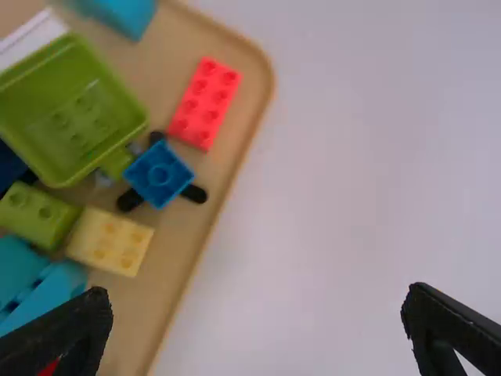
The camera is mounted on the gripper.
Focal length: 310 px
I'm trying to figure out which is farther from the gripper's fingertips, the pale yellow brick seen at (109, 241) or the red brick seen at (205, 104). Which is it?

the red brick

Tell me whether the red brick seen at (205, 104) needs to go down or up in the image to reach the green brick seen at (38, 215).

down

To reach the green brick seen at (38, 215), which way would the red brick seen at (205, 104) need to slide across the image, right or left?

left

